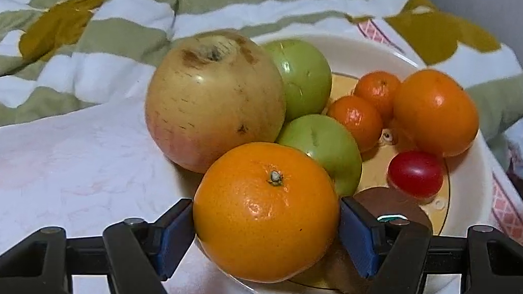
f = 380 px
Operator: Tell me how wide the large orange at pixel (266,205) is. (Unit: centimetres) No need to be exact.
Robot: 6
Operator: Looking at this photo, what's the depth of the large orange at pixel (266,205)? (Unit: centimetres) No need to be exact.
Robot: 13
